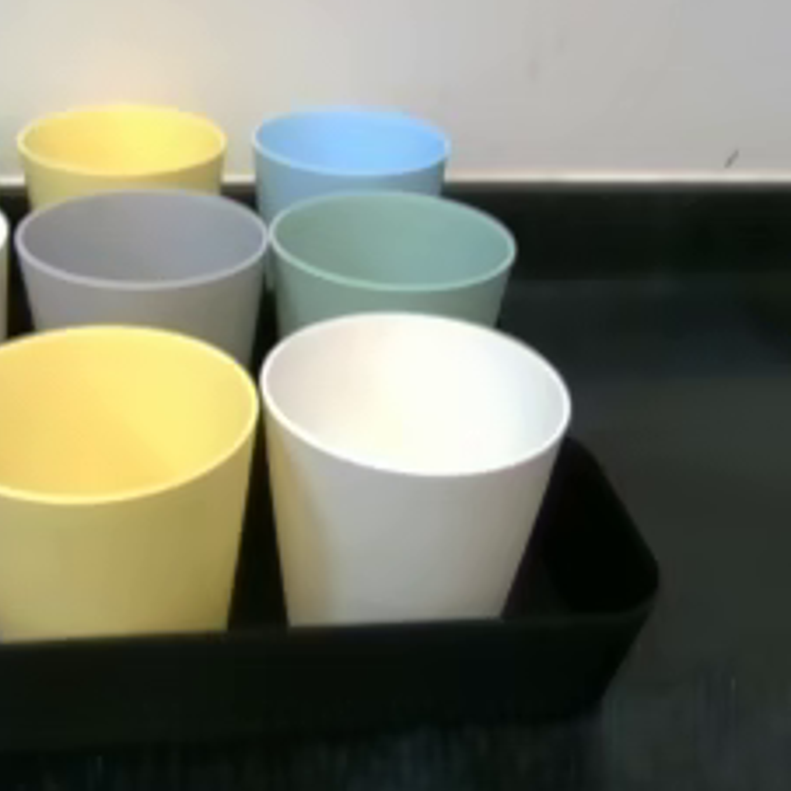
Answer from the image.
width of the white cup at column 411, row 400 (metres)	0.064
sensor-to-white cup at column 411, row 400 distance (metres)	0.309
